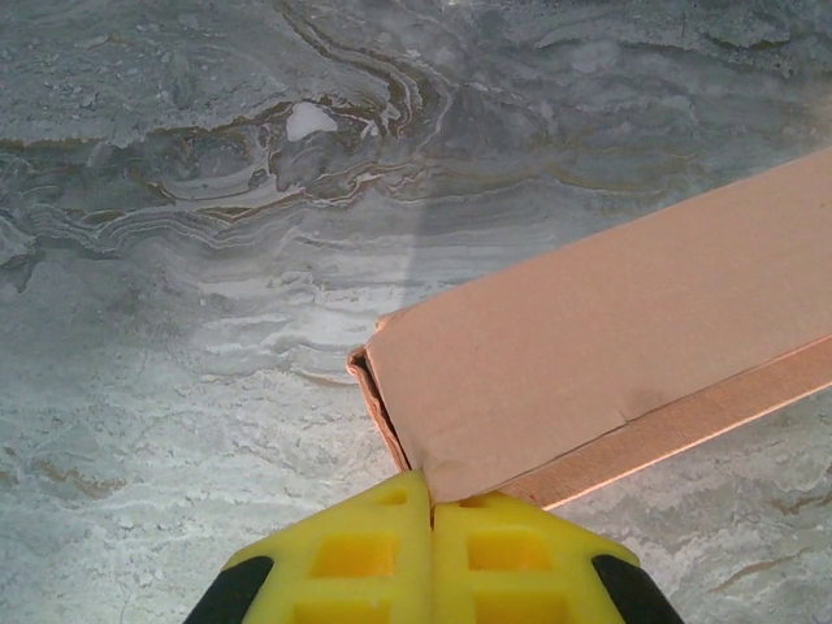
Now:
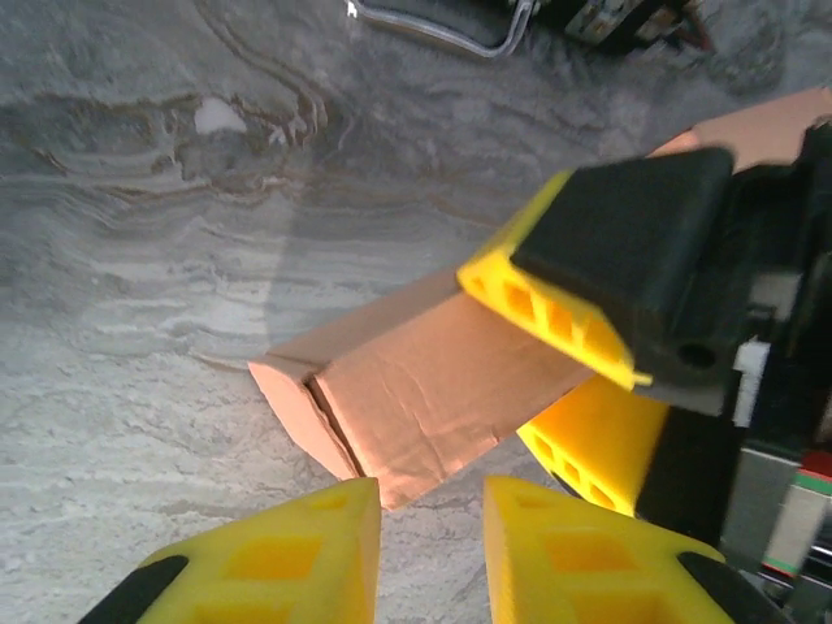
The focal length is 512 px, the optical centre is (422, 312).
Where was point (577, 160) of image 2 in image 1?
[750, 89]
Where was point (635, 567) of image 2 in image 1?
on the gripper
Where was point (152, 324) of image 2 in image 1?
[255, 341]
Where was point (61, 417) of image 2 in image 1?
[179, 438]
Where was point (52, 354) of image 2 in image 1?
[169, 376]
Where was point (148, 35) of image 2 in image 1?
[240, 54]
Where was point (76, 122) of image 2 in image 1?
[181, 152]
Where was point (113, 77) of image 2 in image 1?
[211, 102]
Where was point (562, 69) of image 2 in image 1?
out of view
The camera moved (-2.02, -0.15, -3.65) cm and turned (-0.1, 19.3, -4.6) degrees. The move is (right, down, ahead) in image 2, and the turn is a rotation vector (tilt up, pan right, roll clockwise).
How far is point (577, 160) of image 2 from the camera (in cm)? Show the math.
Same point in image 1: (750, 89)
Lens distortion: small
Corrected for the turn = (750, 89) rotated by (0.1, -19.3, 4.6) degrees = (557, 136)
Parallax in y = 136 − 160 = -24 px
Pixels from centre = 136 − 312 = -176 px
Depth = (focal length × move down − pixels from centre × move ahead) ÷ parallax = (512 × (-0.15) − (-176) × (-3.65)) ÷ (-24) = (-76.8 − 642.4) ÷ (-24) = -719.2 ÷ (-24) = 30.0 cm
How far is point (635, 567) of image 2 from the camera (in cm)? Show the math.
Same point in image 1: it moves with the camera, so can't triangulate
Depth by eye ≈ 6.1 cm
